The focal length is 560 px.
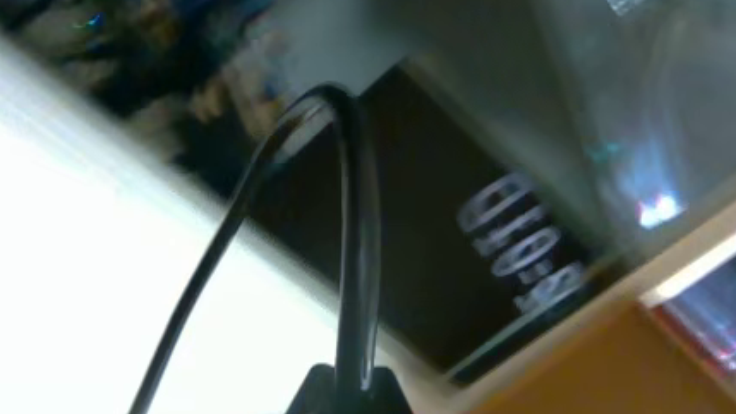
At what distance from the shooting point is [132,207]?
0.54 metres

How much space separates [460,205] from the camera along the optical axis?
2.581 feet

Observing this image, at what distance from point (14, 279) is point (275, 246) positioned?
27.7 cm

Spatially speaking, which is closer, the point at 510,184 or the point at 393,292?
the point at 510,184

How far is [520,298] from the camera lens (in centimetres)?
97.8

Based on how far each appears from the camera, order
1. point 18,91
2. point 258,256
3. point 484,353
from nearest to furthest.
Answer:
1. point 18,91
2. point 258,256
3. point 484,353

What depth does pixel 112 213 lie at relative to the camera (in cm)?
53.0

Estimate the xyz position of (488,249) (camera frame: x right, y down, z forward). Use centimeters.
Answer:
(18.5, 6.6, 86.3)

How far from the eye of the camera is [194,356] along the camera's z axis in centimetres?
68.8

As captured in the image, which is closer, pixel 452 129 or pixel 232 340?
pixel 232 340

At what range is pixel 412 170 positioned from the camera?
0.74 m

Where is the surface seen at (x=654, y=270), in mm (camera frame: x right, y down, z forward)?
(526, 116, 1026)

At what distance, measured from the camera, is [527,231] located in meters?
0.87

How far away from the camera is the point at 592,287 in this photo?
1.05 meters

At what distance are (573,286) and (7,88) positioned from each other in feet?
2.99

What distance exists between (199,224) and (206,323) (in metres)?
0.14

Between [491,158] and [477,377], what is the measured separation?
1.682 ft

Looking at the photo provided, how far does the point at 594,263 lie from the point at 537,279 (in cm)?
12.5

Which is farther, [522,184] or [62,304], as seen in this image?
[522,184]

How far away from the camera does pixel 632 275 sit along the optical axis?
3.416 feet

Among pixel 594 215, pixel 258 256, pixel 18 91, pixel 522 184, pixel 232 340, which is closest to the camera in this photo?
pixel 18 91

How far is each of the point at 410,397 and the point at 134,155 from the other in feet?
2.16

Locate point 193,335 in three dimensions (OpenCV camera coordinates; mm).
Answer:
(-210, 154, 668)
